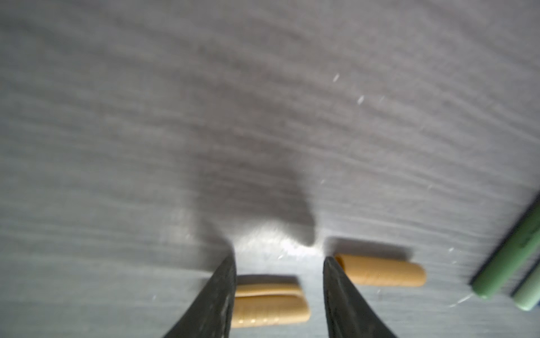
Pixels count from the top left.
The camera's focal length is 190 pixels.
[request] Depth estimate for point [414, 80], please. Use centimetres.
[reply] Depth: 8.7 centimetres.
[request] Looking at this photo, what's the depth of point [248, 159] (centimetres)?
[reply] About 8.3 centimetres.
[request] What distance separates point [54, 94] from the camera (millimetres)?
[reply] 64 millimetres.
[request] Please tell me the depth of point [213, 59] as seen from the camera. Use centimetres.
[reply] Point [213, 59] sits about 7.0 centimetres away.
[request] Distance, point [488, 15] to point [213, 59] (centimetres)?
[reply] Roughly 12.3 centimetres in a straight line.
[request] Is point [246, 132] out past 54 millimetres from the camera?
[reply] Yes.
